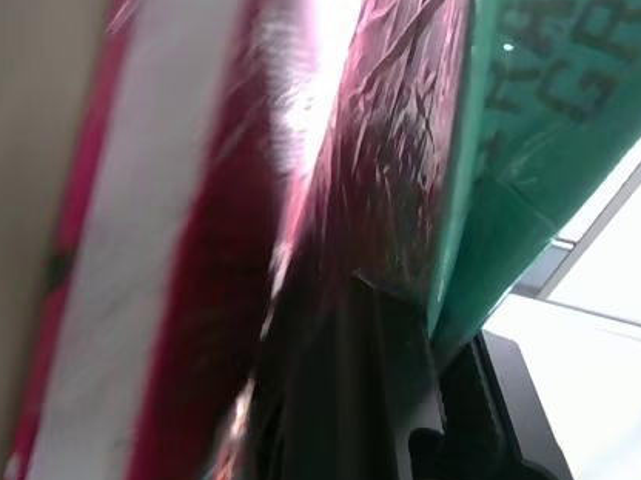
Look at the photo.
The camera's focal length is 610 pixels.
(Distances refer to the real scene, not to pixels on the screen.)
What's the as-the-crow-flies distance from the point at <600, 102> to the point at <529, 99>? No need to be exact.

Roughly 1 cm in a straight line.

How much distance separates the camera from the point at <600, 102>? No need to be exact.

Maybe 8 cm.

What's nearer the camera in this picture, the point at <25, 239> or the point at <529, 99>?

Going with the point at <529, 99>.

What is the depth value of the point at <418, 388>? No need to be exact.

The camera is 7 cm from the point at <418, 388>.

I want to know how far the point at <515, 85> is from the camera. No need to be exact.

Depth: 8 cm.

